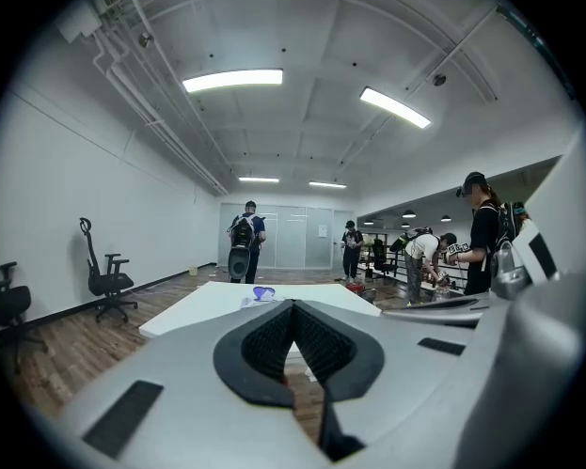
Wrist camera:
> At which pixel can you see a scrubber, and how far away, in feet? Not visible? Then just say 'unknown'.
unknown
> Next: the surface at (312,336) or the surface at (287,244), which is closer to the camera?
the surface at (312,336)
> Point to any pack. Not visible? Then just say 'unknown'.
(261,297)
